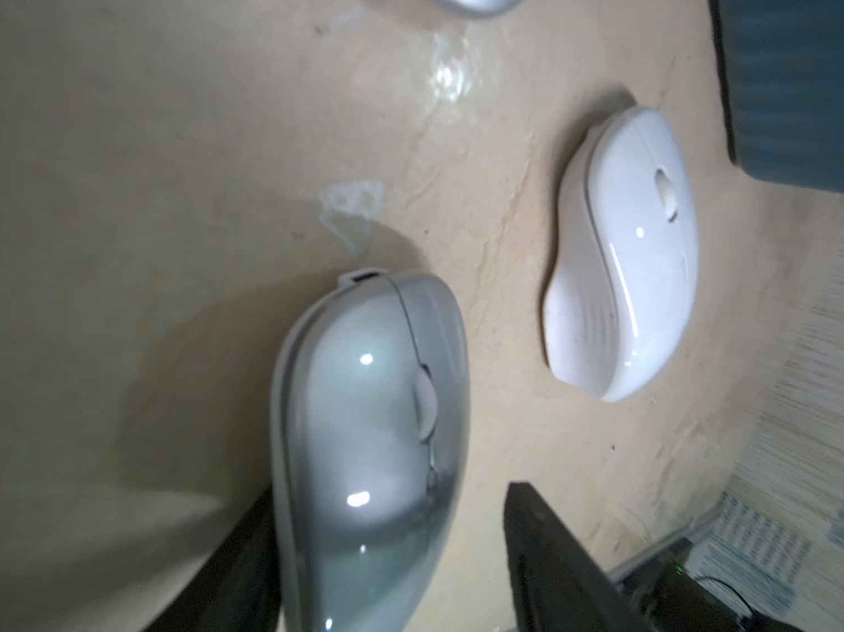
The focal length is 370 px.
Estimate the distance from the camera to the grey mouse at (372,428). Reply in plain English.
The grey mouse at (372,428) sits 7.0 cm from the camera.
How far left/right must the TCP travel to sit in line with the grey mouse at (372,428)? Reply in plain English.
The TCP must translate sideways to align with the grey mouse at (372,428), by 0.6 cm left.
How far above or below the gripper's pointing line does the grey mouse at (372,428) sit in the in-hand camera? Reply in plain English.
In the gripper frame, the grey mouse at (372,428)'s up/down displacement from the approach line is 3.5 cm up.
